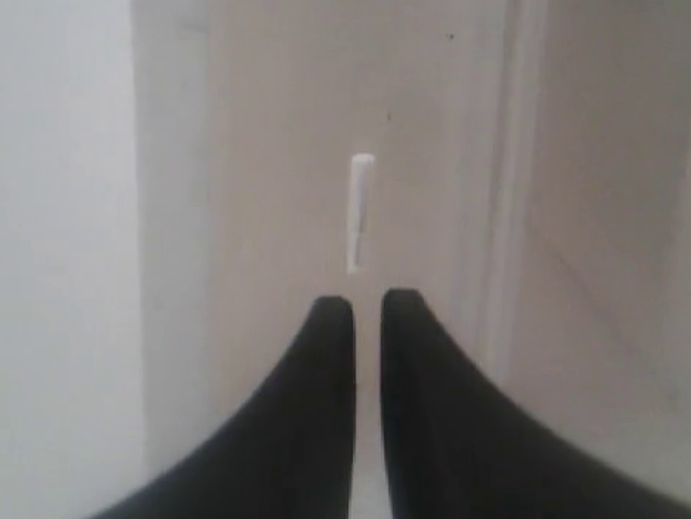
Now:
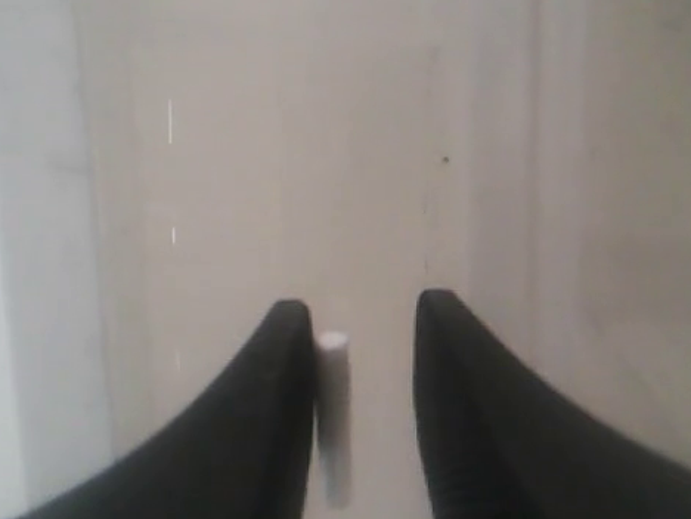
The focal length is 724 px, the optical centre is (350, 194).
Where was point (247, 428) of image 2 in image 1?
on the gripper
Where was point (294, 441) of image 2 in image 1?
on the gripper
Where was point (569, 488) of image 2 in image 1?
on the gripper
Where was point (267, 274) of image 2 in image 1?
[318, 116]
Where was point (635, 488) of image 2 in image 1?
on the gripper
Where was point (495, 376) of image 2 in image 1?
on the gripper
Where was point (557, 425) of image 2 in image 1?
on the gripper
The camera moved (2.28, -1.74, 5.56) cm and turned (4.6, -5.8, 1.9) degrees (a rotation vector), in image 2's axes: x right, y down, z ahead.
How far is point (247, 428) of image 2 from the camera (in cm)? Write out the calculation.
In image 1: it moves with the camera, so can't triangulate
Depth ≈ 8.5 cm
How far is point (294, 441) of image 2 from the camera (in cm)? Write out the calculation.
In image 1: it moves with the camera, so can't triangulate
Depth ≈ 10.5 cm
